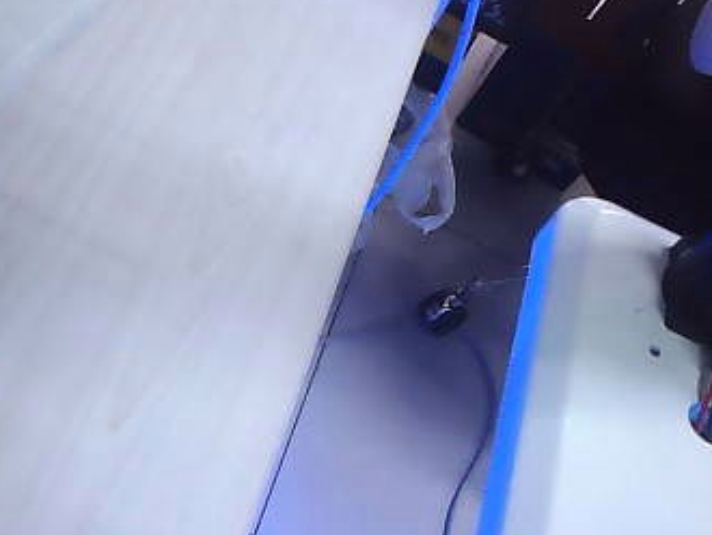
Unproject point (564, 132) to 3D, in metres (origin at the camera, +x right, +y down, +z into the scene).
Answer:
(0.315, -0.204, 1.517)

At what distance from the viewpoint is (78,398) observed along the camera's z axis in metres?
0.32

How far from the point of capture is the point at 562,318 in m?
0.44

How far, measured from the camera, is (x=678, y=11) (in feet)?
3.96

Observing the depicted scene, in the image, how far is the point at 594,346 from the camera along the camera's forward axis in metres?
0.44

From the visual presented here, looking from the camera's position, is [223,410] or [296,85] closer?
[223,410]

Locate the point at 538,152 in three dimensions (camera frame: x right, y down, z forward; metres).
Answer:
(0.295, -0.187, 1.619)

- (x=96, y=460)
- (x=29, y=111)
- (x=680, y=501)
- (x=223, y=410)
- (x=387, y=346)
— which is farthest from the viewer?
(x=387, y=346)

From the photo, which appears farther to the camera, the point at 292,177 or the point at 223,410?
the point at 292,177

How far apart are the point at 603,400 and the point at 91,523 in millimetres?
223

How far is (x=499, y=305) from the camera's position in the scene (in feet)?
4.91

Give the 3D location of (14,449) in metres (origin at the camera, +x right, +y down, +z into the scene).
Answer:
(-0.109, 0.058, 0.305)

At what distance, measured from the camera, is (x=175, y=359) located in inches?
13.70

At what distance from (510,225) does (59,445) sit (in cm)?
133.9

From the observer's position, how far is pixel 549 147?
160.8cm

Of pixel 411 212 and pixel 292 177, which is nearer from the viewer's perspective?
pixel 292 177

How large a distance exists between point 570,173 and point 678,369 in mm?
1233

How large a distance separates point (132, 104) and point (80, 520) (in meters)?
0.18

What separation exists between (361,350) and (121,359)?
3.311ft

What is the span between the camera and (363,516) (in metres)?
1.21

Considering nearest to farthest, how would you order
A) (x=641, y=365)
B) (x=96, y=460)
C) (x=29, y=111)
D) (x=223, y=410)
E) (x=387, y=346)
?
(x=96, y=460), (x=223, y=410), (x=29, y=111), (x=641, y=365), (x=387, y=346)

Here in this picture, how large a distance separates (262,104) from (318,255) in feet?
0.26

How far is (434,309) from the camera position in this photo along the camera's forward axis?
4.557 feet
